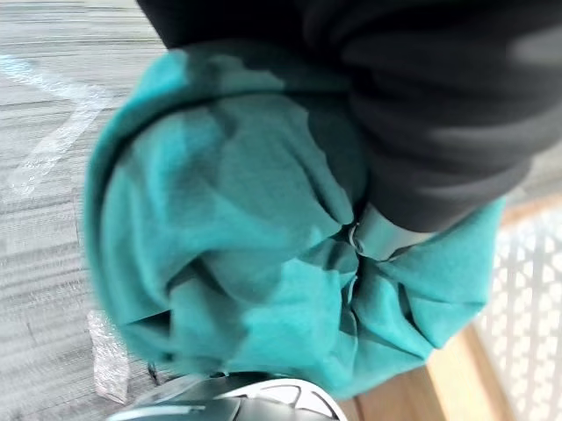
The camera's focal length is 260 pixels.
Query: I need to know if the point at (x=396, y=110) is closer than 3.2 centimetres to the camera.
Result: no
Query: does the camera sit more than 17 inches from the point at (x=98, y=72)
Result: yes
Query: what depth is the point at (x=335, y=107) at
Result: roughly 7.2 centimetres
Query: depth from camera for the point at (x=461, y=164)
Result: roughly 6.4 centimetres
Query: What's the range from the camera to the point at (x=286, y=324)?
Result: roughly 9.1 centimetres
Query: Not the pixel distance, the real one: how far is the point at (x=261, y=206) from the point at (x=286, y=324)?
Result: roughly 4.4 centimetres
